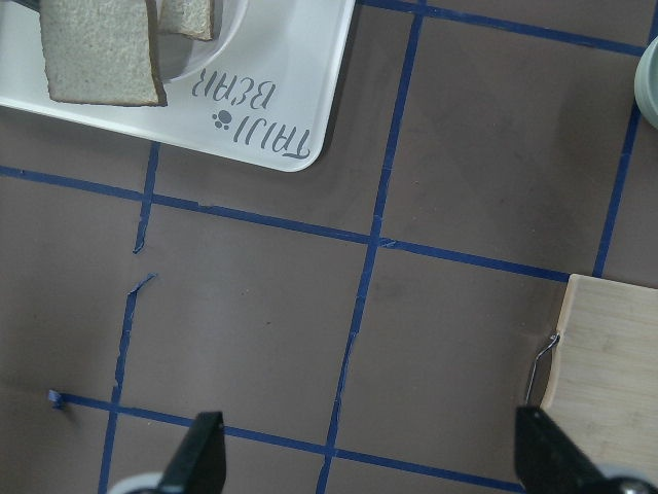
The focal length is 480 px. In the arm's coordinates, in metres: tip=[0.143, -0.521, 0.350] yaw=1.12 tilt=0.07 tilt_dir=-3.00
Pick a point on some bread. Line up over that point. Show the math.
Bread: at (99, 43)
Where the gripper would land: (356, 289)
Offset right in the picture ≈ -0.212 m
Offset up in the picture ≈ 0.223 m
Picture right, in the arm's axes = (cos(yaw), sin(yaw)) = (cos(1.12), sin(1.12)) = (0.436, 0.900)
Picture up, in the arm's axes = (-sin(yaw), cos(yaw)) = (-0.900, 0.436)
Move = offset right × picture right + offset up × picture up = -0.212 × (0.436, 0.900) + 0.223 × (-0.900, 0.436) = (-0.293, -0.094) m
New position = tip + move = (0.143, -0.521) + (-0.293, -0.094) = (-0.150, -0.615) m
Distance to move = √((-0.293)² + (-0.094)²) = 0.308 m
Lined up before the move (within 0.02 m)? 0.308 ≥ 0.02, so no
